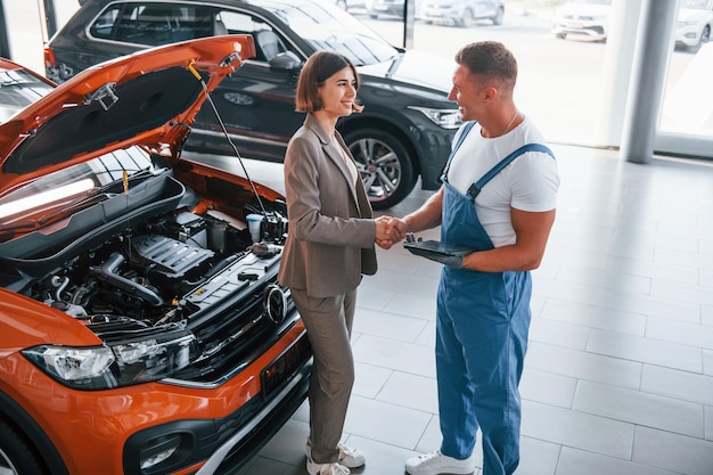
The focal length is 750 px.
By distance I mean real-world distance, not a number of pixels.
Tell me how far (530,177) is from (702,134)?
20.2 ft

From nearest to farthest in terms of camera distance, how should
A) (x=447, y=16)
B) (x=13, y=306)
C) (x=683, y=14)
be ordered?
1. (x=13, y=306)
2. (x=683, y=14)
3. (x=447, y=16)

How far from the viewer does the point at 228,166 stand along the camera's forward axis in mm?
6949

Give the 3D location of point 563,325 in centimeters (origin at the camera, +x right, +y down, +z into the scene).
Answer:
(116, 49, 421)

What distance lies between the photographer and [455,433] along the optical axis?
2.91 metres

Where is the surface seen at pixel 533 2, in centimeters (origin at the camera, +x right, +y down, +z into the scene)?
(236, -313, 1001)

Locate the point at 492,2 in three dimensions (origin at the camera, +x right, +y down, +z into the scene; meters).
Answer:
(1.91, -3.28, 10.49)

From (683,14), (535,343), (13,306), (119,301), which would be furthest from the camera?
(683,14)

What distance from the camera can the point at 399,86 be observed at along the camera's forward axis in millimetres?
5797

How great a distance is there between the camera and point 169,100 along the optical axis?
316 cm

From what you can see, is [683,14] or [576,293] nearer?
[576,293]

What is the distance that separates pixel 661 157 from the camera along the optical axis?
7.68 m

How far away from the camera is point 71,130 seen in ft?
8.53

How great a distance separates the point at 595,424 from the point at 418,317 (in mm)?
1247

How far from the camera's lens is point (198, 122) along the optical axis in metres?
6.29

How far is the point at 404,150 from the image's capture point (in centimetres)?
581

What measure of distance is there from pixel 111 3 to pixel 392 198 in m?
2.97

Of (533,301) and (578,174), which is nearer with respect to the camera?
(533,301)

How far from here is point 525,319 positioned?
260cm

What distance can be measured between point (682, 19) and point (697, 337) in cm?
457

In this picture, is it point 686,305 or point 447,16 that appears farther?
point 447,16

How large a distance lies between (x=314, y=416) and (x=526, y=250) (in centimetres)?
104

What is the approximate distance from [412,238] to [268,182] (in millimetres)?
3995
